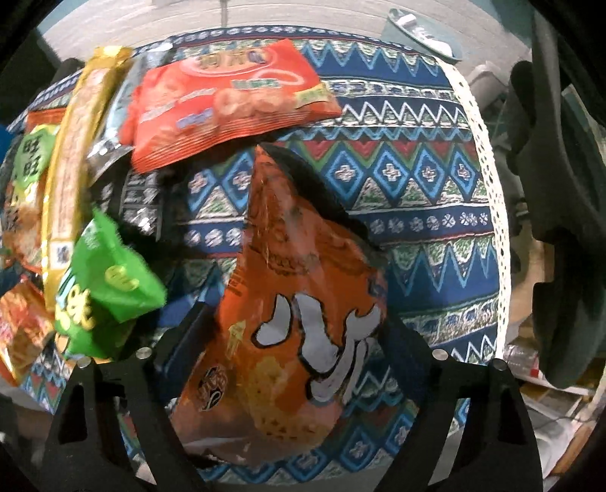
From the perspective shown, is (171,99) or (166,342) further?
(171,99)

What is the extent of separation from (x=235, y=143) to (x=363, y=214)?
10.8cm

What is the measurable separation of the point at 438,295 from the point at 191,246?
179 millimetres

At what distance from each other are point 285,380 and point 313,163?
142mm

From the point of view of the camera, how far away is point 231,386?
0.084 m

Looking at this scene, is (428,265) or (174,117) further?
(428,265)

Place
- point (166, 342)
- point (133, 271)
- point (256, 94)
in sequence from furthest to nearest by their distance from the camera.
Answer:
point (256, 94) > point (133, 271) > point (166, 342)

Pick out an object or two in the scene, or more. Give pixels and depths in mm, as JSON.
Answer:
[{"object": "green snack pack", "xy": [110, 280], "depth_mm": 92}, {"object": "patterned tablecloth", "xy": [398, 177], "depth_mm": 160}, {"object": "orange chip bag", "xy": [299, 325], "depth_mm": 80}]

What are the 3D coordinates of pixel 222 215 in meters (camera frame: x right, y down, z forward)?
(-0.049, -0.021, 0.155)

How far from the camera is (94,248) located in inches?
3.76

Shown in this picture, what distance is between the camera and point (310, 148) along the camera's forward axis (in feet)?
0.542

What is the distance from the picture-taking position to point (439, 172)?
155mm

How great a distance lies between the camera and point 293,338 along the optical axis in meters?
0.080

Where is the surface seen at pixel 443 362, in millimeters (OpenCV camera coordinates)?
(52, 41, 62)

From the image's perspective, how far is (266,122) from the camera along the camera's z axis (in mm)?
140

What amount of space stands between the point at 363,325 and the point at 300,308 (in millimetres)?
27

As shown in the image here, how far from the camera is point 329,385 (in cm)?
8.2

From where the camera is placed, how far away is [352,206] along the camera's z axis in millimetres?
159
